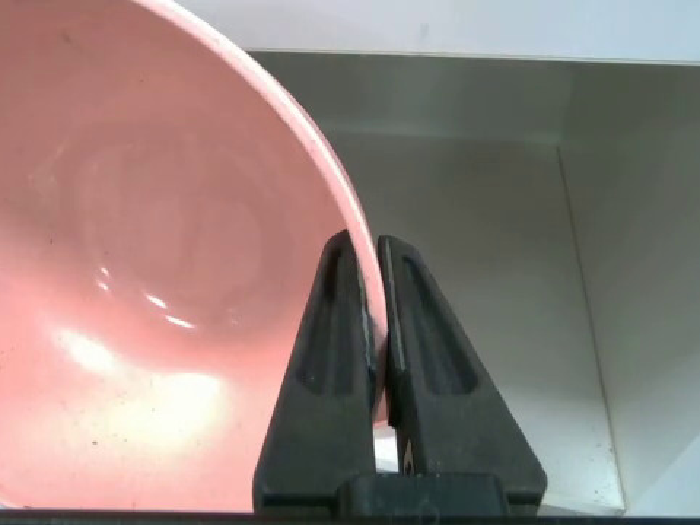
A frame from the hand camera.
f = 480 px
Q: How much greater is the camera distance to the spot at pixel (110,260) than to the spot at pixel (203,127)? [inches] Reply in plain English.
A: The range offset of the spot at pixel (110,260) beyond the spot at pixel (203,127) is 1.2 inches.
Q: What's the distance to the spot at pixel (215,251) from the camera position? [inches] Reply in plain English.
A: In camera coordinates, the spot at pixel (215,251) has a depth of 6.3 inches.
Q: Depth order question: does the spot at pixel (658,432) come after the spot at pixel (603,305) going away from the camera?
A: no
Q: As seen in the photo, which lies farther from the camera: the spot at pixel (601,143) or the spot at pixel (468,153)? Reply in plain English.
A: Of the two, the spot at pixel (601,143) and the spot at pixel (468,153), the farther is the spot at pixel (468,153).
Q: Q: distance between the spot at pixel (658,432) and the spot at pixel (203,127)? [inches] Reply in plain English.
A: The Euclidean distance from the spot at pixel (658,432) to the spot at pixel (203,127) measures 12.0 inches.
Q: How far apart, point to point, are the spot at pixel (601,143) and the spot at pixel (110,260)? [inches] Reply in plain English.
A: distance from the spot at pixel (601,143) to the spot at pixel (110,260) is roughly 18.5 inches
